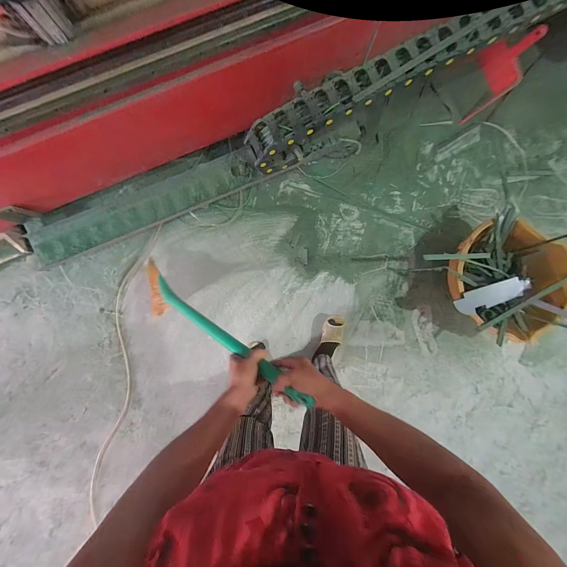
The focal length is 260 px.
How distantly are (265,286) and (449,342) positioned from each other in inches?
33.75

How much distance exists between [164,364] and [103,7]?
3.563 ft

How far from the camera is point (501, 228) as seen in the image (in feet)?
3.331

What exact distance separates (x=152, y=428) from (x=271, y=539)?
44.47 inches

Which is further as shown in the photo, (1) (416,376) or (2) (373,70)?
(1) (416,376)

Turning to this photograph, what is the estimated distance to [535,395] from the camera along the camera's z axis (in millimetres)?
1219

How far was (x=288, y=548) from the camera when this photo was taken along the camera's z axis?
19.6cm

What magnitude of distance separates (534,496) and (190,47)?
2.056 m

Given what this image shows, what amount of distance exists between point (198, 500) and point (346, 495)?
0.426 feet

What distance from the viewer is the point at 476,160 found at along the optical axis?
120.9 centimetres

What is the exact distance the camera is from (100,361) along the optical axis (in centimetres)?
111.5

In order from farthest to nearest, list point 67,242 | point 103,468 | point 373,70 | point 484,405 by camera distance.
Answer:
point 484,405 → point 103,468 → point 67,242 → point 373,70

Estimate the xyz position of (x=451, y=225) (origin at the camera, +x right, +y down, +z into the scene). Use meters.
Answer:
(0.756, -0.259, 1.186)

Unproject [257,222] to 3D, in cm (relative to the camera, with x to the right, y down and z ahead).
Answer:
(-11.4, -26.7, 115.1)

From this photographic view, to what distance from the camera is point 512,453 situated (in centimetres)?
118.9

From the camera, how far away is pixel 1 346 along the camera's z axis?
3.586 feet

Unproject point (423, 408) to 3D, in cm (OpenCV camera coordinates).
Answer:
(62.0, 55.3, 117.0)

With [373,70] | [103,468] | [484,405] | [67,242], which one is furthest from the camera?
[484,405]

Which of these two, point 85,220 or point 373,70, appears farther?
point 85,220

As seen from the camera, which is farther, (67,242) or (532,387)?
(532,387)

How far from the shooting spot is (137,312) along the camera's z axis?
3.670ft

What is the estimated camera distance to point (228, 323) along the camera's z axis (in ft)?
3.689

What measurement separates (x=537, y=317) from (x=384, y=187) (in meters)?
0.786
